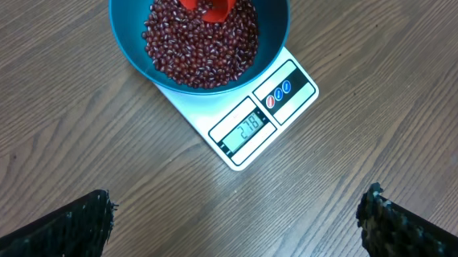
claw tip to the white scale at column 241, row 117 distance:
22.0 cm.
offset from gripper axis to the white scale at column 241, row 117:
Right 0.2 cm, then down 7.1 cm.
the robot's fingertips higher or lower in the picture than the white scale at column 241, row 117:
Lower.
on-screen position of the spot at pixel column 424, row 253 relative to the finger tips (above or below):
Below.
